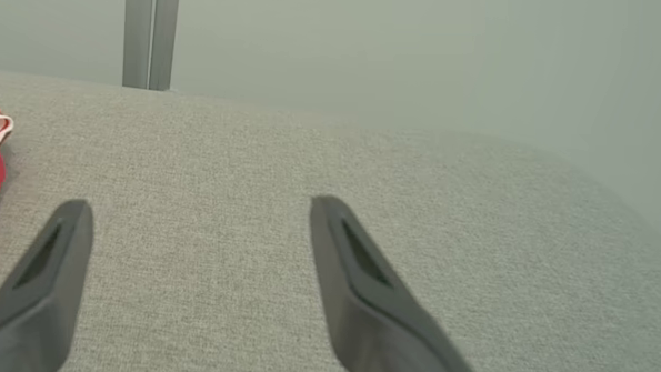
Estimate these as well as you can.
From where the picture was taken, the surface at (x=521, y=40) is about 29.0 inches away.
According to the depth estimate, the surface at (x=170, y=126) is 15.5 inches from the camera.
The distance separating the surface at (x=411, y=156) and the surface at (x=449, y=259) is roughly 4.7 inches.
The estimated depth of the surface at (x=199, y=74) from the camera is 27.5 inches.
